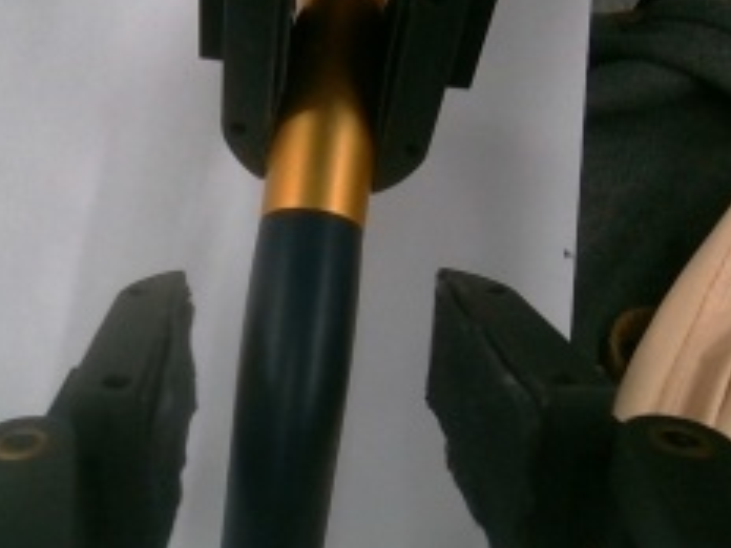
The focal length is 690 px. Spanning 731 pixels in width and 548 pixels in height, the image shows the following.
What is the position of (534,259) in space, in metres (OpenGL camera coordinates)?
(0.042, 0.004, -0.185)

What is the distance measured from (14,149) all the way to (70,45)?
0.106 feet

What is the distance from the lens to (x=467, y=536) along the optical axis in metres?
0.16

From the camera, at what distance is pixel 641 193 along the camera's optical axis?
26.4cm

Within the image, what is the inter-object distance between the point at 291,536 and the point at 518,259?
118mm

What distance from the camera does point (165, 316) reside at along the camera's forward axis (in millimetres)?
86

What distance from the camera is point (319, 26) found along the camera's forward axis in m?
0.11

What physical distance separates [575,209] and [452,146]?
0.119 ft

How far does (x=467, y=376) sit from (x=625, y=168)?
19.5cm

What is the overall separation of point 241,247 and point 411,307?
44 mm

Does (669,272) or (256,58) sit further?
(669,272)

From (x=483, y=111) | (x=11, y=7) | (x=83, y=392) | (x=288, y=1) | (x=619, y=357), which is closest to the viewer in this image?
(x=83, y=392)

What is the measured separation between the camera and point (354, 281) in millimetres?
106

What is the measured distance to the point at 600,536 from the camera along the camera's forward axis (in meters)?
0.08

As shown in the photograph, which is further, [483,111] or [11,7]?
[483,111]

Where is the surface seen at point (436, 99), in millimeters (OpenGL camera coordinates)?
(10, 27, -110)

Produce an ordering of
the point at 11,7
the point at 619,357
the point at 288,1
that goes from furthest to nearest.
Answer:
the point at 619,357, the point at 11,7, the point at 288,1

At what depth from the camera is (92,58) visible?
0.544 feet

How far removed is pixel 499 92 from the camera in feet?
0.65

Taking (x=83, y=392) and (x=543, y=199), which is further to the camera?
(x=543, y=199)

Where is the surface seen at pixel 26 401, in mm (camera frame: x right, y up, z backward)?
(-73, -28, -138)

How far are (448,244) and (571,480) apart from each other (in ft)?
0.35

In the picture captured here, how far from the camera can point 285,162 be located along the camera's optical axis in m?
0.11
